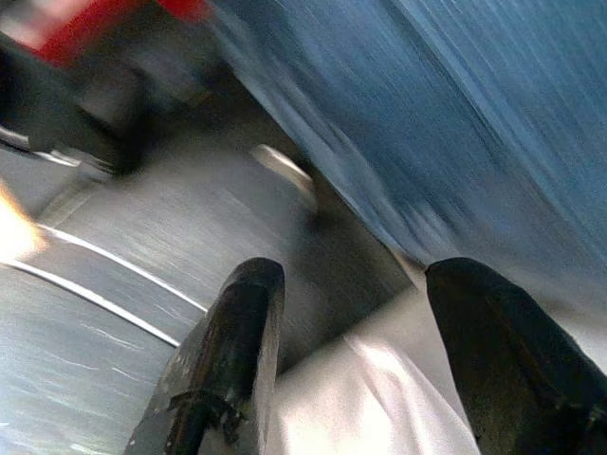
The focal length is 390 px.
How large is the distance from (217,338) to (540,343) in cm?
5.3

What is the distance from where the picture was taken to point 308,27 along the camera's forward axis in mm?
166

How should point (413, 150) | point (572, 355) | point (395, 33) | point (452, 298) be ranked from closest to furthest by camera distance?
point (572, 355)
point (452, 298)
point (395, 33)
point (413, 150)

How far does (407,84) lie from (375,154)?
2.89 inches

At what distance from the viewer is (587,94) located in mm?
89

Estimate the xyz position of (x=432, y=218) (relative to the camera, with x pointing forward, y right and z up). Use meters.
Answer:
(0.210, 0.072, 0.003)

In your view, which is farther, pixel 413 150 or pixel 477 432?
pixel 413 150

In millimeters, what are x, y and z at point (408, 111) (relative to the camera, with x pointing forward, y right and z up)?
(149, 41, 44)

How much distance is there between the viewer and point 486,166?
0.441 feet

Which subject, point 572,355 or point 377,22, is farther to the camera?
point 377,22

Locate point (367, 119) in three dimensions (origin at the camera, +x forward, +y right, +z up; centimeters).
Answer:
(18.3, 3.1, 5.0)

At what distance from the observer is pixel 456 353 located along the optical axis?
8.5 centimetres

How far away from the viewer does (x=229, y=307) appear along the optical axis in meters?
0.070

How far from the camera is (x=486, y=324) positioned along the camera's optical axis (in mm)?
72

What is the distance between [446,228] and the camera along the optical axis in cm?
20.8

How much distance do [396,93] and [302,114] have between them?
0.125 m

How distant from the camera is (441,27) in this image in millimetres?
106

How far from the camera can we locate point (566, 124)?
9.8cm

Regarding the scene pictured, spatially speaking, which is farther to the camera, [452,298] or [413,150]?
[413,150]

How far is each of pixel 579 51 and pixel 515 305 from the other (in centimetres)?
5.9

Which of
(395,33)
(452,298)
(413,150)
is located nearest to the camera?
(452,298)

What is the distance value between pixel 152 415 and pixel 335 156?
234 mm

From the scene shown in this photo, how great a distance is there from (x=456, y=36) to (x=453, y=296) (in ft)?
0.230
